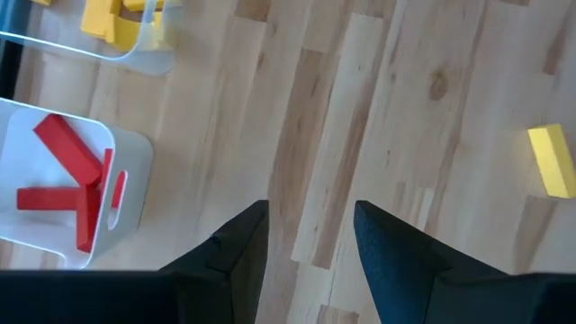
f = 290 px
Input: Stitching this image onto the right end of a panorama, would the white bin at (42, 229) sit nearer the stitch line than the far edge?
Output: yes
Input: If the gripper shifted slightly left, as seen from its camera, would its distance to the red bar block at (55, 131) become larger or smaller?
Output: smaller
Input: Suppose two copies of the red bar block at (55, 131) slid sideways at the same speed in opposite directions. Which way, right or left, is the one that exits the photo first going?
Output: left
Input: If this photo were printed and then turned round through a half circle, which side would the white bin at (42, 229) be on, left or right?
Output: right
